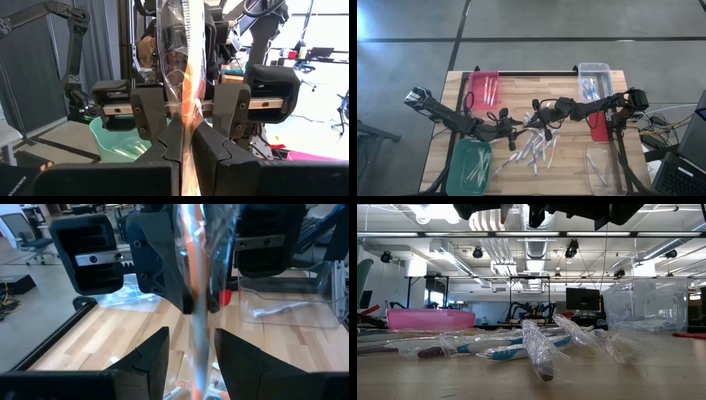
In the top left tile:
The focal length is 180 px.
Question: Given point column 265, row 145 and point column 167, row 149, return the one closer to the camera.
Answer: Point column 167, row 149

Question: So which is further, point column 110, row 84 or point column 46, row 67?
Answer: Point column 46, row 67

Question: how far apart point column 124, row 40 and point column 110, row 84
[centimetres]
Answer: 39.1 cm

Question: Depth reading at point column 124, row 40 (centimetres)?
Answer: 51.5 cm

Question: How far does the camera sit from point column 73, row 48 (centimetres)?
Answer: 66.9 cm

Question: How far does the camera sit from point column 60, row 148 (centimetres)?
Answer: 188.8 cm

